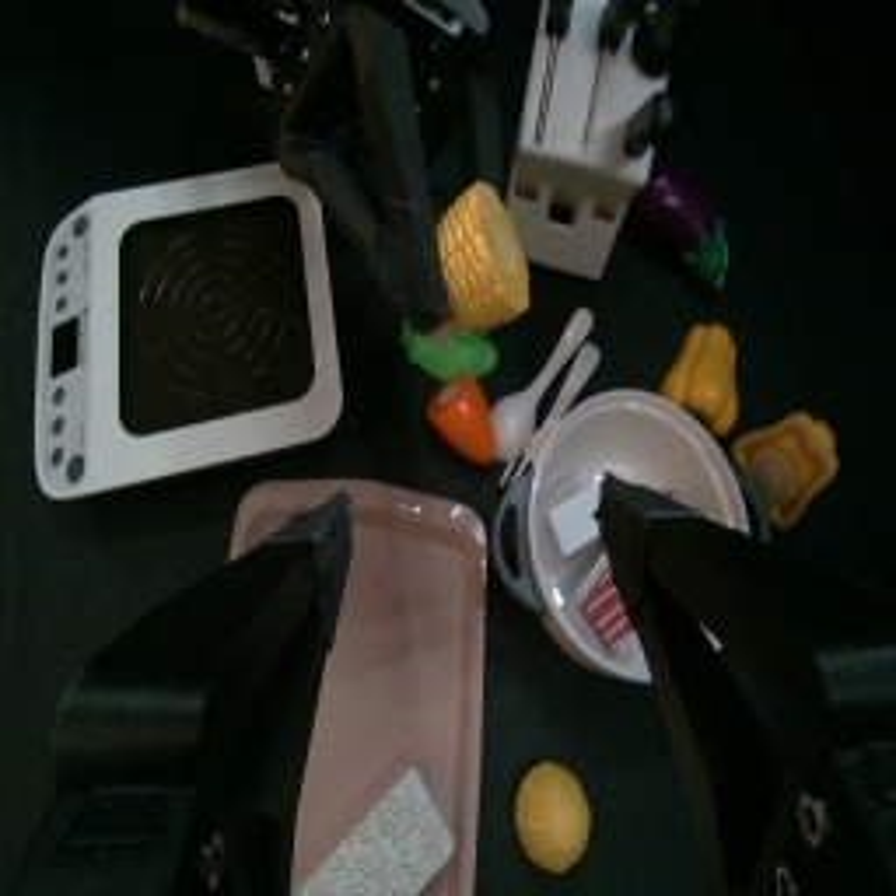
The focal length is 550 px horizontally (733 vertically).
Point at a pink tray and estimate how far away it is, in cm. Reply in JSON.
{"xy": [351, 666], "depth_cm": 30.4}
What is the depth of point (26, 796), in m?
0.27
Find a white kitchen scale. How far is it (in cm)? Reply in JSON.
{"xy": [197, 316], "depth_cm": 32.9}
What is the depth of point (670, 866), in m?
0.29
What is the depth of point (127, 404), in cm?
30.8
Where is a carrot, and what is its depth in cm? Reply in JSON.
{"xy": [467, 418], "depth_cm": 32.5}
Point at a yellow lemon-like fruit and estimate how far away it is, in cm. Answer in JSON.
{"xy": [551, 813], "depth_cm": 27.0}
